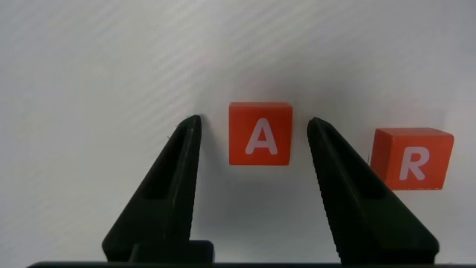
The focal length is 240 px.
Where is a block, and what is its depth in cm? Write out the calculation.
Position in the image: (260, 120)
Edges: (229, 134), (291, 134)
Size in the image = 291 − 229 = 62 px
Physical size ≈ 2.9 cm
Distance = focal length × physical size / size in the image = 240 × 2.9 / 62 = 11.2 cm
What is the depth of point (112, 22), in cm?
11.6
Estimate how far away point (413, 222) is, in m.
0.072
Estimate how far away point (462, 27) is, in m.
0.114
